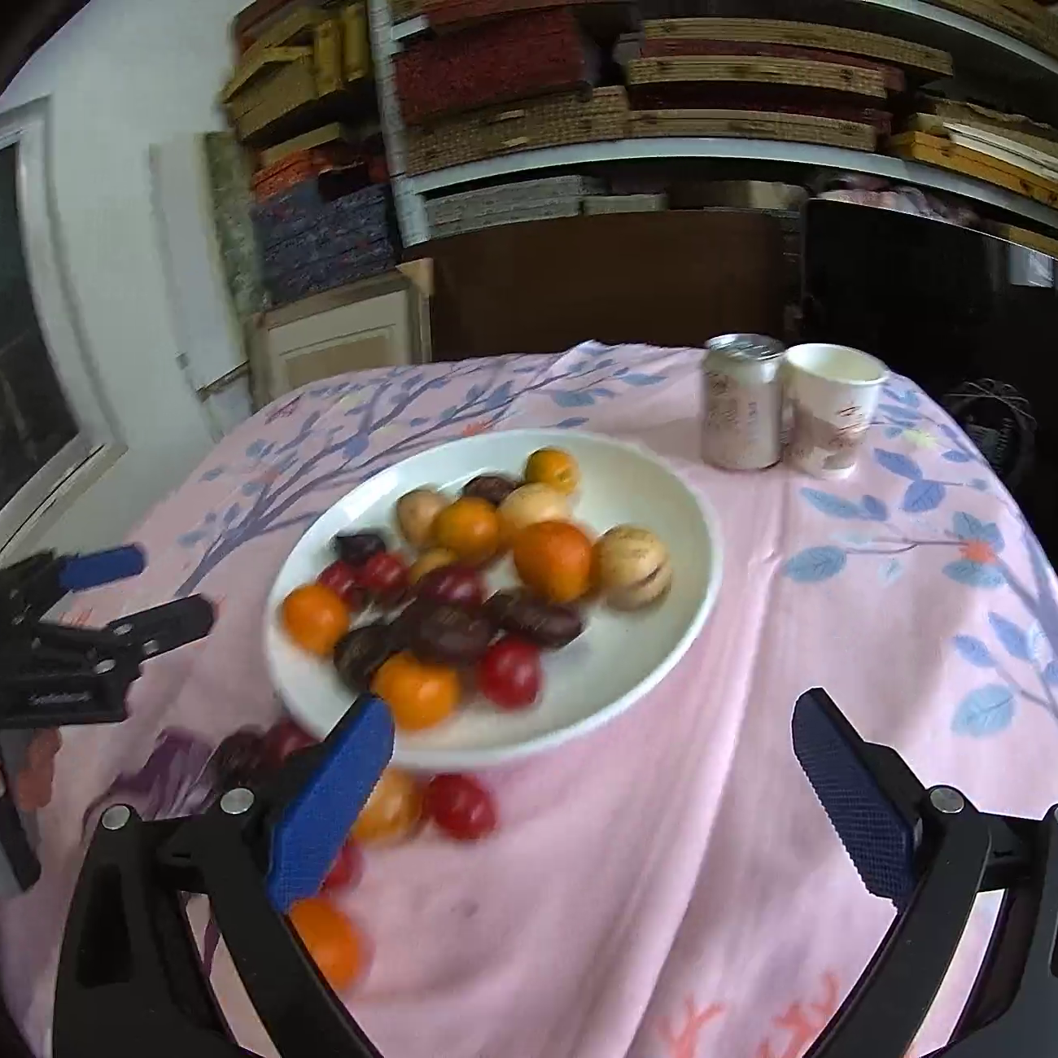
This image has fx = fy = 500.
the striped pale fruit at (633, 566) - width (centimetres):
3.8
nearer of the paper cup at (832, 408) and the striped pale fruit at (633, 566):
striped pale fruit
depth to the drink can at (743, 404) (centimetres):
32.0
